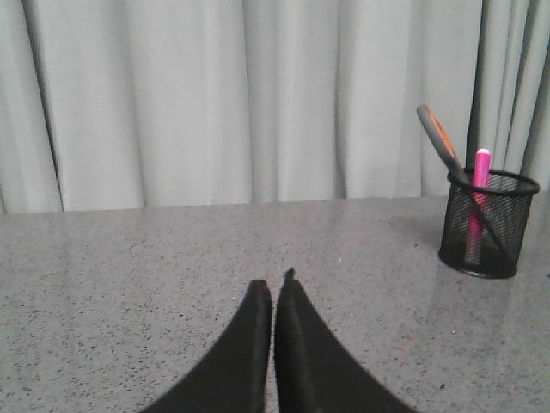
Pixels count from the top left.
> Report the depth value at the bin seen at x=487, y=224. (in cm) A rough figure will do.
43 centimetres
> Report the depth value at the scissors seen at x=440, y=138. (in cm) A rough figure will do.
43 centimetres
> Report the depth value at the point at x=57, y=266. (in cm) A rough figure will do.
44 centimetres
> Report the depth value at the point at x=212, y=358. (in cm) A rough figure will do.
7 centimetres
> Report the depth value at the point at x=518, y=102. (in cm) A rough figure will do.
72 centimetres
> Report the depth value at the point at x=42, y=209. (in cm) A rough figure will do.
57 centimetres
